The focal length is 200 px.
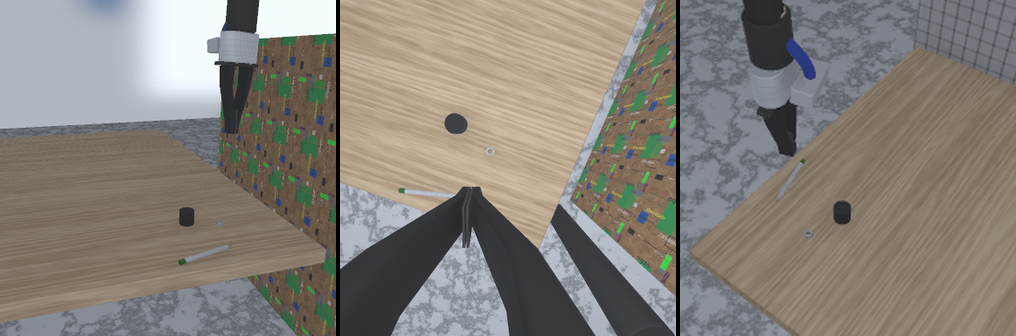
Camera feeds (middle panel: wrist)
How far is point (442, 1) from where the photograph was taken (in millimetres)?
289

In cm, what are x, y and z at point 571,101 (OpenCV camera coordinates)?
(10.0, -10.6, 32.4)

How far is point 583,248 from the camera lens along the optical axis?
62.6cm

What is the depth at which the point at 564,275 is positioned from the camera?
1083 millimetres

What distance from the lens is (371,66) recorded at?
298 mm

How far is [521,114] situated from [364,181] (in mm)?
294

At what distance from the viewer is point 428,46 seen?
0.980ft

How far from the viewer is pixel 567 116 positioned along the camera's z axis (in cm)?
32.7

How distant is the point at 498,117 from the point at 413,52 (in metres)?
0.17

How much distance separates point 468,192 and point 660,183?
60.1 cm

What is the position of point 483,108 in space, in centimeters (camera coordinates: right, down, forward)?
(-4.1, -9.8, 31.8)

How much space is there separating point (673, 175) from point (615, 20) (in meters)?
0.41

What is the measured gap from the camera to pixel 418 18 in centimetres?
29.1

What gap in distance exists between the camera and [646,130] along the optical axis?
26.54 inches

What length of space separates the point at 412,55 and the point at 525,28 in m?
0.18

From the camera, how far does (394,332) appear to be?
1100mm

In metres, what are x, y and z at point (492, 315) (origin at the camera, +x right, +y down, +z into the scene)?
(-0.089, 0.831, 1.108)

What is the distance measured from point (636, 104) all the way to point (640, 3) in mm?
544
